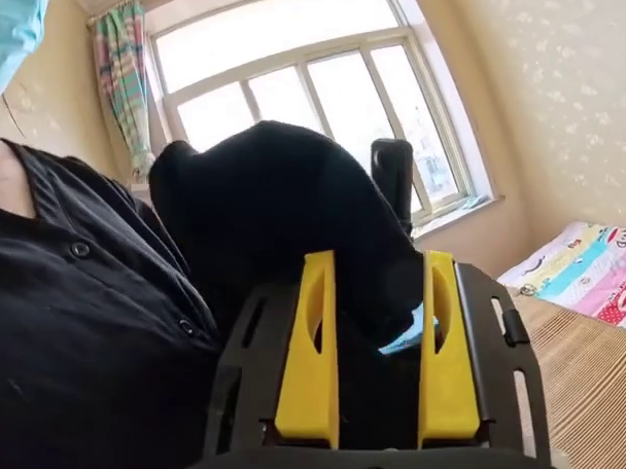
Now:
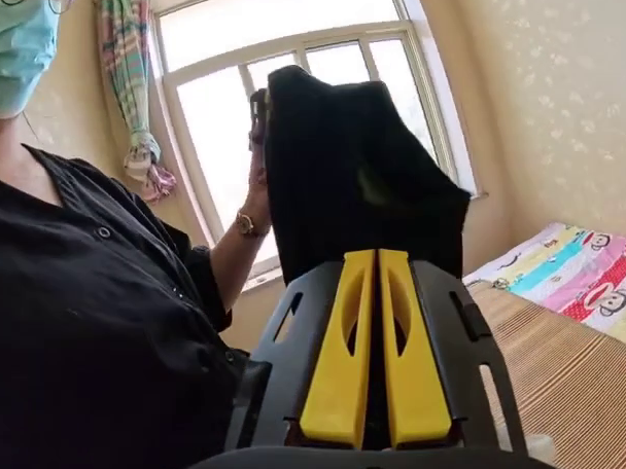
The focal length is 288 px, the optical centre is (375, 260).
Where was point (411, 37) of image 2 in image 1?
[412, 42]
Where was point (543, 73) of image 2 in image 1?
[551, 68]
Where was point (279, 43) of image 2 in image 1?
[280, 57]
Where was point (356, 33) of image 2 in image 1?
[357, 42]
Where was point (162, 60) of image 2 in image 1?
[160, 81]
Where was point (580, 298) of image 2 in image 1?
[613, 300]
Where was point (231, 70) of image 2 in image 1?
[232, 87]
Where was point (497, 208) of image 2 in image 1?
[515, 211]
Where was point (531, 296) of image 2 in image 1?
[562, 301]
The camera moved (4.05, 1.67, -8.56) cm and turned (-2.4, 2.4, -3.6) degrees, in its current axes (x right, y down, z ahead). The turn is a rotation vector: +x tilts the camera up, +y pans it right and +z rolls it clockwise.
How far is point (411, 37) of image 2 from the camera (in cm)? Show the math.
Same point in image 1: (412, 42)
Lens distortion: too large to triangulate
Depth by eye ≈ 207.5 cm
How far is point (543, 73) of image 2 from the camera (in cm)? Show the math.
Same point in image 1: (551, 68)
Lens distortion: too large to triangulate
Depth by eye ≈ 154.7 cm
